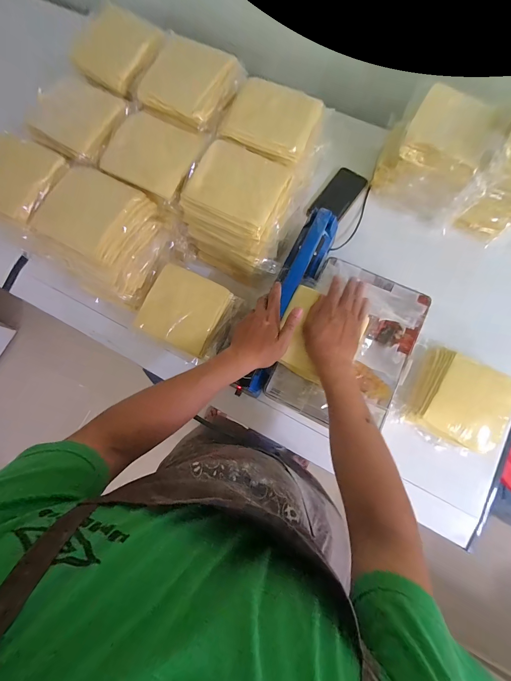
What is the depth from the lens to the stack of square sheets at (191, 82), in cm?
51.3
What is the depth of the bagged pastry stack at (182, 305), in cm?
52.4
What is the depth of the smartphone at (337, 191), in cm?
66.6
